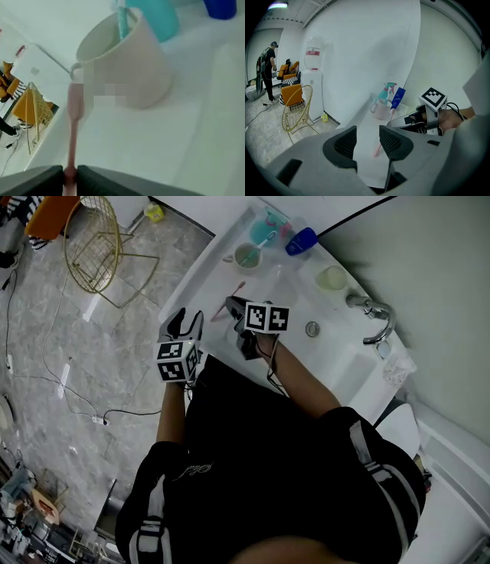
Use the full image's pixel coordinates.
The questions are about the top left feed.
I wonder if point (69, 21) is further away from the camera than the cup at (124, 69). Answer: Yes.
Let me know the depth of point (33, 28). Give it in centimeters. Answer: 63.9
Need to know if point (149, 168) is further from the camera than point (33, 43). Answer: No.
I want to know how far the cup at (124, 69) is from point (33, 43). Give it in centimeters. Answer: 101.6
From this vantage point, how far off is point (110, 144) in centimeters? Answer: 17.6
